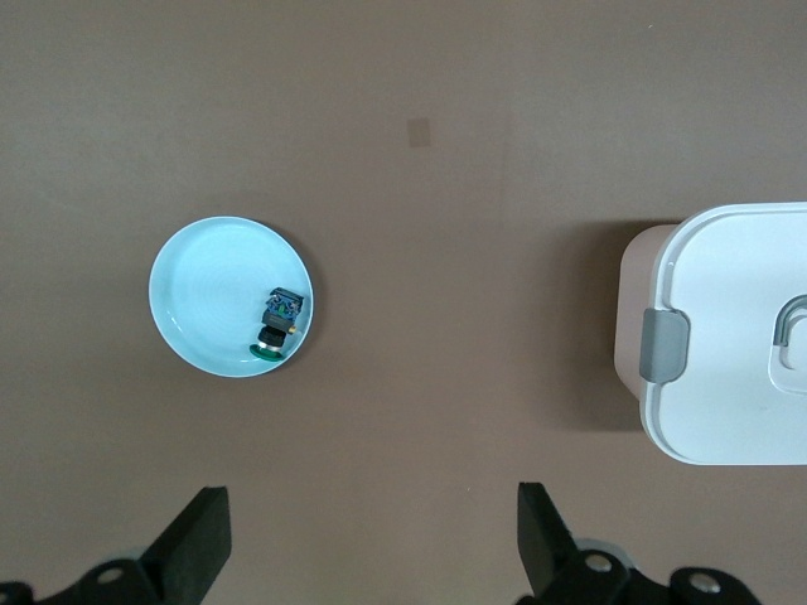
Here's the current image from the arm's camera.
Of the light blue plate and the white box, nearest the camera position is the white box.
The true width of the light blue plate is 18.5 centimetres.
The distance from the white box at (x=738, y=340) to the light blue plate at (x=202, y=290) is 54.2 centimetres.
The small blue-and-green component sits 54.1 centimetres from the camera.
